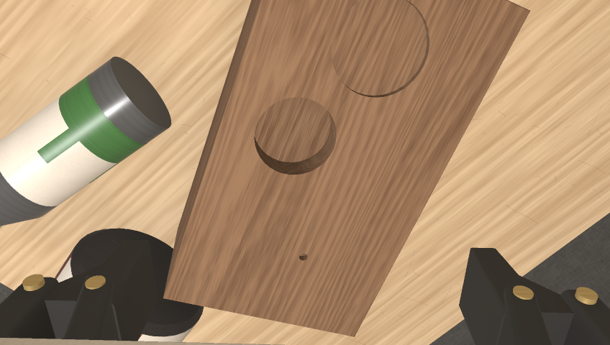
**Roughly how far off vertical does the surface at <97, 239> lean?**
0°

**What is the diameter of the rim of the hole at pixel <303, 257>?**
0.2 in

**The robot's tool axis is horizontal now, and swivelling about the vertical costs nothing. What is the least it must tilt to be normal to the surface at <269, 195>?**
90°

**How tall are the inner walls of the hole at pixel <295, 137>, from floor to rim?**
0.6 in

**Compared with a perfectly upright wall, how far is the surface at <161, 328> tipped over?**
39°

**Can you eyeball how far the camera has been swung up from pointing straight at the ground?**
26°

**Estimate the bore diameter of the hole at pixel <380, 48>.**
1.8 in

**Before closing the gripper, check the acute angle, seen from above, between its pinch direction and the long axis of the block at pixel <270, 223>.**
69°

